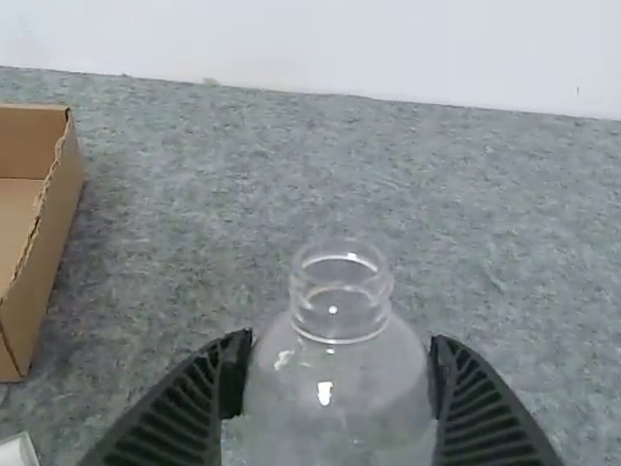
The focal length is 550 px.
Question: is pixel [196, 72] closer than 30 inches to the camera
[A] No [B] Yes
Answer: [B] Yes

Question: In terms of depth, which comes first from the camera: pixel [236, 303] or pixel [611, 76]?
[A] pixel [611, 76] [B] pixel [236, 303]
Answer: [B] pixel [236, 303]

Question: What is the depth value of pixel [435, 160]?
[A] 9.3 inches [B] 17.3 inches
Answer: [B] 17.3 inches

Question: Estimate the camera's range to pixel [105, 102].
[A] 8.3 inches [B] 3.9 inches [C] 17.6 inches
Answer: [C] 17.6 inches

